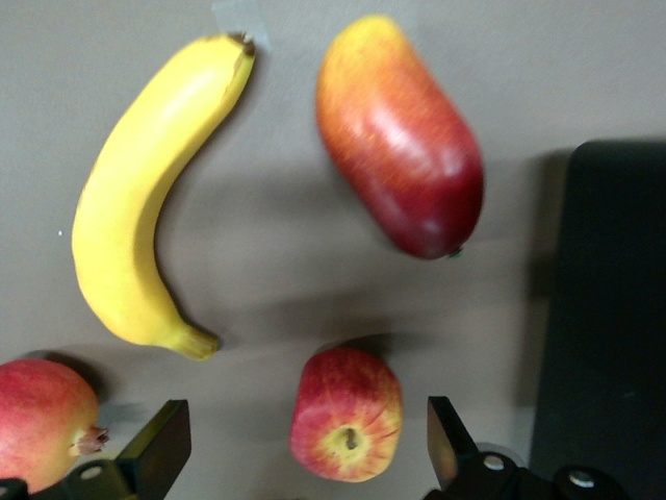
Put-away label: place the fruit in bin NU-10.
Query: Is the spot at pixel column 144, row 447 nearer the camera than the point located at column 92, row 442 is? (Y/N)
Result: Y
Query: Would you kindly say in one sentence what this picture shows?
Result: Several pieces of fruit are spread out on a grey surface, with a robot gripper's dark fingers at the bottom edge.
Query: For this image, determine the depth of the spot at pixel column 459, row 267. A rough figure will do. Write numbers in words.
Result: twenty-five centimetres
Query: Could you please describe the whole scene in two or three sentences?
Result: A yellow banana, a red and orange mango, a red and yellow apple and a reddish pomegranate lie apart on a plain grey surface. A large black object stands at the right side. The two dark fingers of a gripper reach in from the bottom edge.
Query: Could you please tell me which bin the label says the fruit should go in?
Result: The label says the fruit should go in bin NU-10.
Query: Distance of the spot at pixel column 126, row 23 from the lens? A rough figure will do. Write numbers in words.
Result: twenty-one centimetres
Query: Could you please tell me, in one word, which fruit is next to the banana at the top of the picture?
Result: Mango
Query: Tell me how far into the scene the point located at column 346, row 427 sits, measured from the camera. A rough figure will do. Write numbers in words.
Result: twenty-two centimetres
